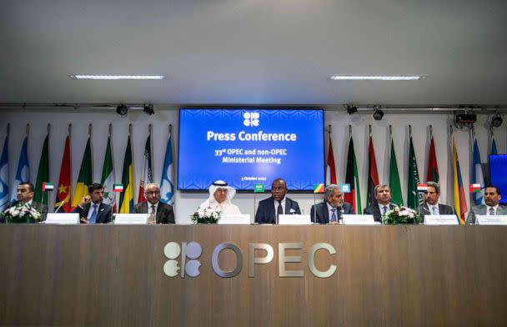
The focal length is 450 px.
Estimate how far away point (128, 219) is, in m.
3.55
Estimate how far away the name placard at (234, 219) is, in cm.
368.4
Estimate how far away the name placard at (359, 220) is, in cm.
359.8
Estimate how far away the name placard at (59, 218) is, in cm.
364.3
